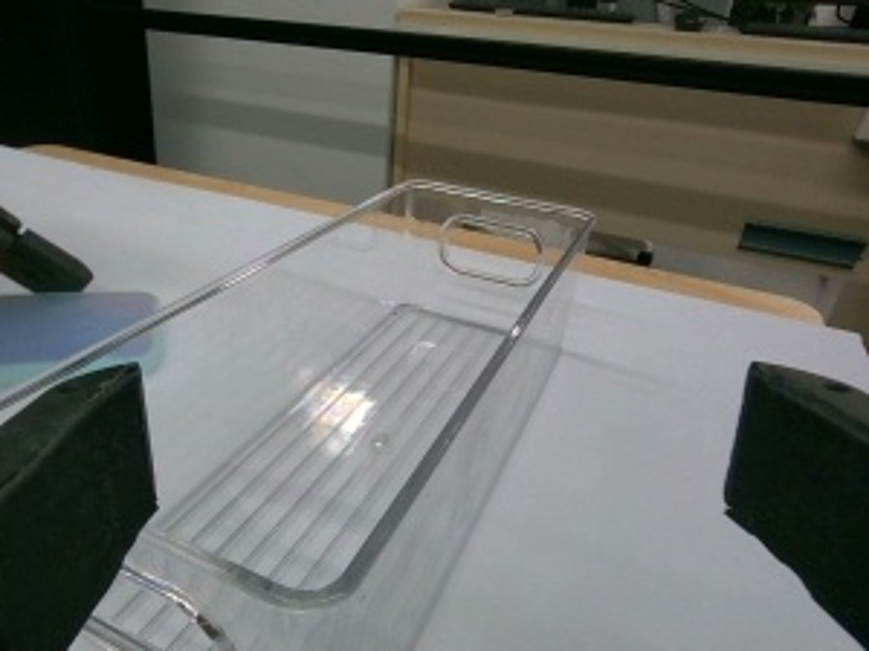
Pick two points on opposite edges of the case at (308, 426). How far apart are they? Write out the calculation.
Real size ~ 12.6 cm
Edges: (229, 276), (418, 635)
Size in pixels = sqrt((418 - 229)**2 + (635 - 276)**2) = 406 px
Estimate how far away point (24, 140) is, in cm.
139.2
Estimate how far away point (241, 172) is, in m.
1.754
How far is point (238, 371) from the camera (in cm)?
23.1
